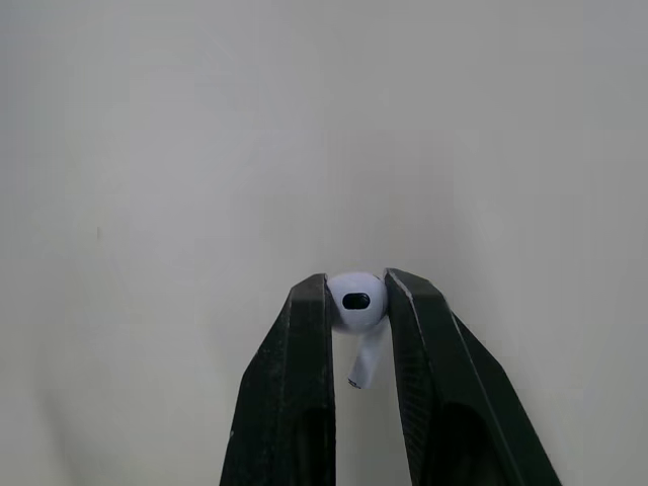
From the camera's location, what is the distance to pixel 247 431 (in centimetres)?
5.8

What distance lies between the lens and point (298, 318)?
7.3 cm

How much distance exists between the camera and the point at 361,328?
95 millimetres

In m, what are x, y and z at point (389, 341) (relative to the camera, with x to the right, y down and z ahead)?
(0.018, 0.026, 0.109)

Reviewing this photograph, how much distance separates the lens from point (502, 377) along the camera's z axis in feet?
0.21

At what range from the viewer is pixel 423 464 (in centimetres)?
6.6

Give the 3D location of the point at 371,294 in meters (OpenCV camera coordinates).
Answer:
(0.011, 0.011, 0.093)

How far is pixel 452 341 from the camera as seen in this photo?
0.224 feet

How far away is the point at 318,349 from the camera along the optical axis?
0.219ft

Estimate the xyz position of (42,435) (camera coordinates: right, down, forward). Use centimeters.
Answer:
(-9.3, 6.3, 12.9)

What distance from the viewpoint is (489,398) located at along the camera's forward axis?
61mm

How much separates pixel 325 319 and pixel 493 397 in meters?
0.03

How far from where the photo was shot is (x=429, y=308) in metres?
0.08
